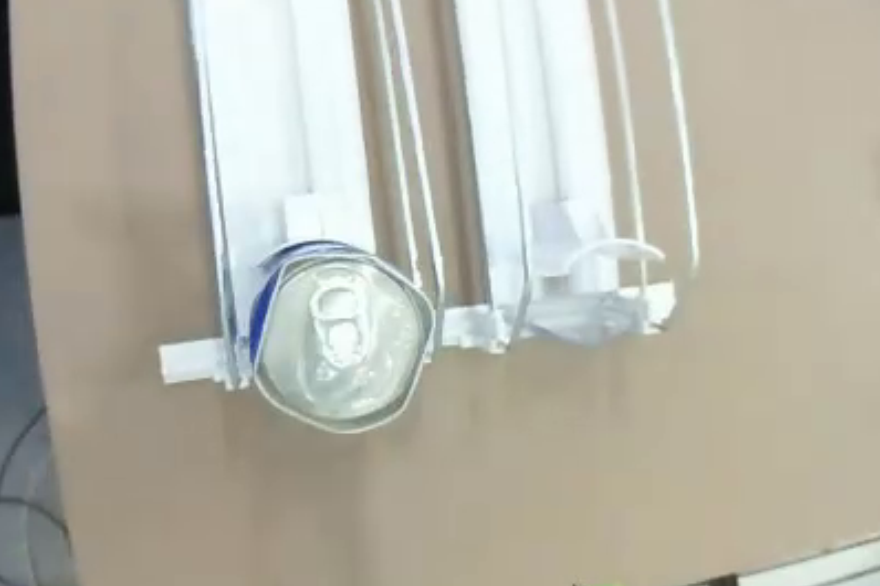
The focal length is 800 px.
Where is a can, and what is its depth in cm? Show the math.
Location: (343, 328)
Opposite edges: (307, 424), (365, 249)
Apparent span = sqrt((365 - 307)^2 + (424 - 249)^2) = 184 px
Actual span: about 5.1 cm
Distance from the camera = focal length * actual span / apparent span = 800 * 5.1 / 184 = 22.2 cm
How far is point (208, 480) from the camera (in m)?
0.369
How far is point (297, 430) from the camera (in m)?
0.368
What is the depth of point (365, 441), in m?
0.373
